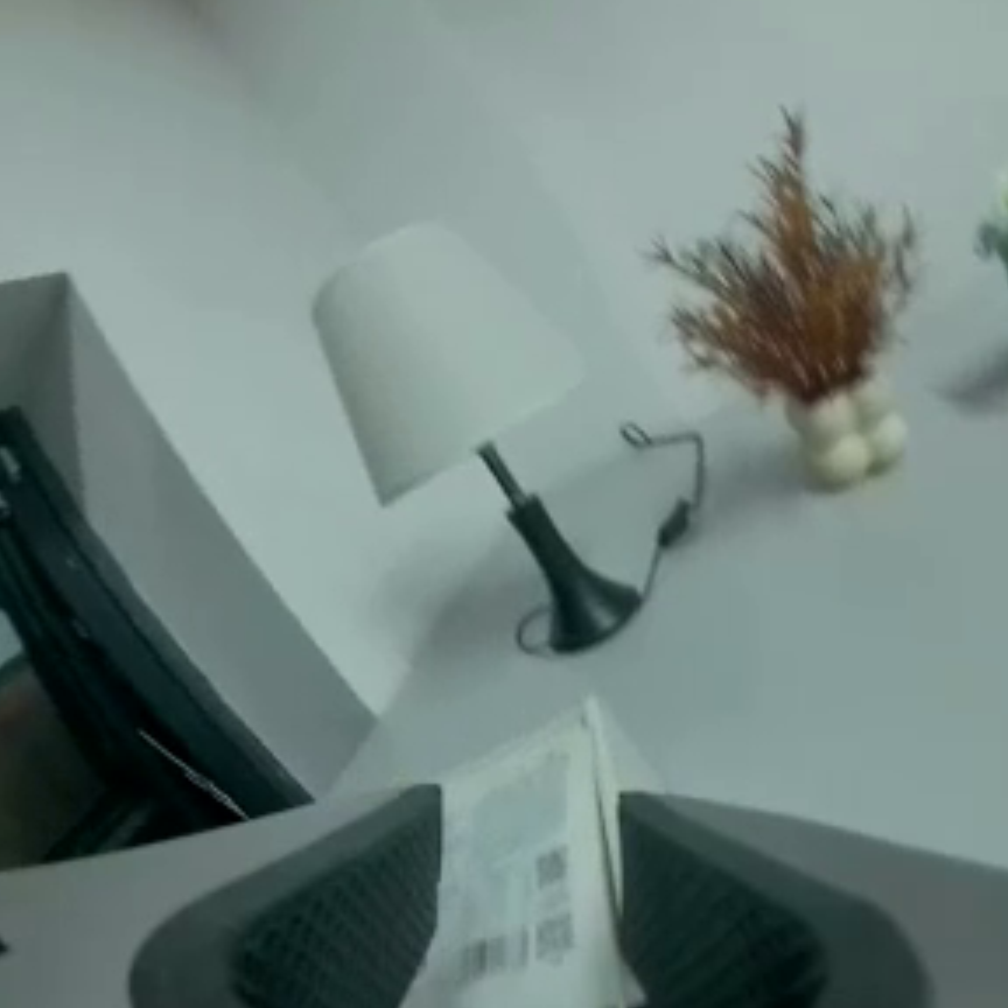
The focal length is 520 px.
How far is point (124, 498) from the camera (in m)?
0.550
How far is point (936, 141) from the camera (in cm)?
66.4
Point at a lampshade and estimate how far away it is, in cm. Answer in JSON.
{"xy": [442, 355], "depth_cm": 34.6}
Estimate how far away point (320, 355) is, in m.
0.721
